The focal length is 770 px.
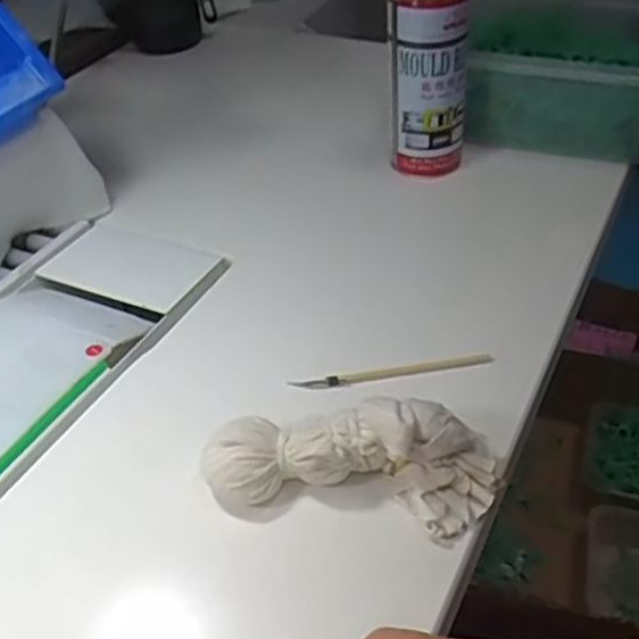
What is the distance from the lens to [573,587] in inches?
26.20

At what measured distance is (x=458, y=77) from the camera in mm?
625

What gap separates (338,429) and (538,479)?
15.55 inches

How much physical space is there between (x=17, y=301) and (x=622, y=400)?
0.544 meters

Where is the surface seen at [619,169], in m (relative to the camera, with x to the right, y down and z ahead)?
(0.275, -0.137, 0.702)

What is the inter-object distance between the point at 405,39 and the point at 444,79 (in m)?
0.045

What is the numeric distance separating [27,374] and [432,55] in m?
0.394

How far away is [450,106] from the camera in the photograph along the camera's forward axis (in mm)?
647

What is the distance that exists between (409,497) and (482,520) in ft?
0.132

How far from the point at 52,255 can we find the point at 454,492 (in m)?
0.386

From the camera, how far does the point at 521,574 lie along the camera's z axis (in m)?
0.674

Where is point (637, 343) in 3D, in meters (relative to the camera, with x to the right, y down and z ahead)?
(0.613, 0.047, 1.475)

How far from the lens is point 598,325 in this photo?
144.0cm

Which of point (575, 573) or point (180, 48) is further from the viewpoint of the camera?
point (180, 48)

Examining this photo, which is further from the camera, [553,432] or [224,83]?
[224,83]

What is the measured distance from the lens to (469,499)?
1.349ft

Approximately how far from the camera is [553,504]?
0.729 m

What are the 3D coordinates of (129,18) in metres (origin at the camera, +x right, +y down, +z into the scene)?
(-0.236, -0.373, 0.966)

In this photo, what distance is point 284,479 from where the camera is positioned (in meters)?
0.431

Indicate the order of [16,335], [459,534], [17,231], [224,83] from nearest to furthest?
[459,534], [16,335], [17,231], [224,83]

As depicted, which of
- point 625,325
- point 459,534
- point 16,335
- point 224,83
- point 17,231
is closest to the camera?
point 459,534

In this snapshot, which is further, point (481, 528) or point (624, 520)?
point (624, 520)

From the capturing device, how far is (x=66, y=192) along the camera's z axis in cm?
65.9
